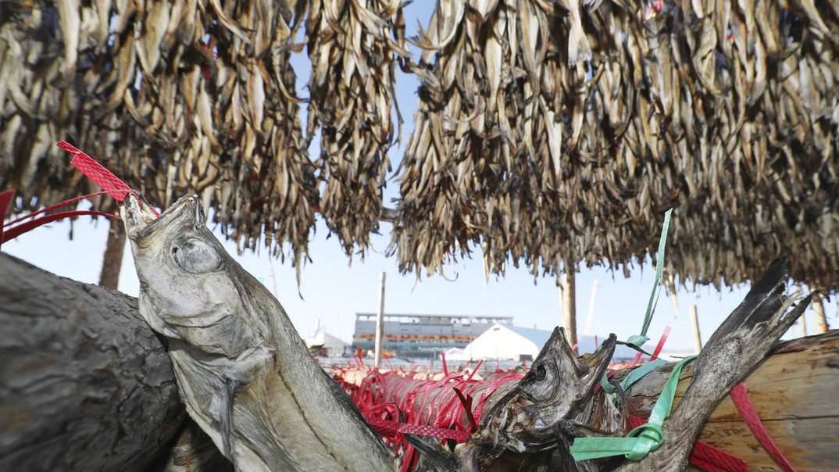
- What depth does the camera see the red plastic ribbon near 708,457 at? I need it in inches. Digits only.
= 9.7
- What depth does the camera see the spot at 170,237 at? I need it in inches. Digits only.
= 9.2
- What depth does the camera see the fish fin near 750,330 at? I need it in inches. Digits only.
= 9.8
